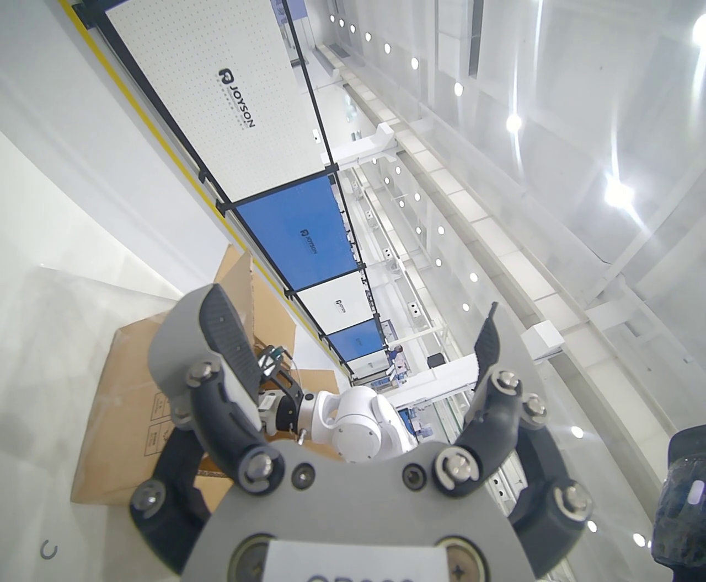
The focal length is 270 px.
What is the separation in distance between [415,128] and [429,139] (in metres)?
0.587

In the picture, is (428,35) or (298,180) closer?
(298,180)

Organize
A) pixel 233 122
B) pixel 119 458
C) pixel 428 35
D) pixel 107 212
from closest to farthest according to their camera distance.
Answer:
pixel 119 458, pixel 107 212, pixel 233 122, pixel 428 35

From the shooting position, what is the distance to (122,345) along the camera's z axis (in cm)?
38.3

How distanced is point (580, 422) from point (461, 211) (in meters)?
5.287

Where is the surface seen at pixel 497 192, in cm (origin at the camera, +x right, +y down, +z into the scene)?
(325.6, -236.3, 617.9)

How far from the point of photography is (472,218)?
655.9cm

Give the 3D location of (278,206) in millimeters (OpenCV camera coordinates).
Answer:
(-836, -869, 2683)

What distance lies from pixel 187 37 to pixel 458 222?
264.34 inches

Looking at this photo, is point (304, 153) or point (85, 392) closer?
point (85, 392)

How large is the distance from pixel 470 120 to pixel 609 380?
610.1 cm

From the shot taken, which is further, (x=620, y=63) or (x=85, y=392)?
(x=620, y=63)

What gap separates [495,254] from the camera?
6118mm

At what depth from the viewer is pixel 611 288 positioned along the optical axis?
4.492 m

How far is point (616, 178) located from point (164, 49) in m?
5.717

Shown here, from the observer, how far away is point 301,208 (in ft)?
9.111

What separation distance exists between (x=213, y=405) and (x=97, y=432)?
1.351ft

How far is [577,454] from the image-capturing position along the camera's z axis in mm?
5106

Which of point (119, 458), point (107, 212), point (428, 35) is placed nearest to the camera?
point (119, 458)

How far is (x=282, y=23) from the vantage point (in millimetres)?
1729

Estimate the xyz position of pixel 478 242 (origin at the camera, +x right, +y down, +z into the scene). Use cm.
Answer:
(305.2, -126.8, 676.4)

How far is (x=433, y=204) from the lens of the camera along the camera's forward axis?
753.6 cm

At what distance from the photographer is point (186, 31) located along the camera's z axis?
152.9cm
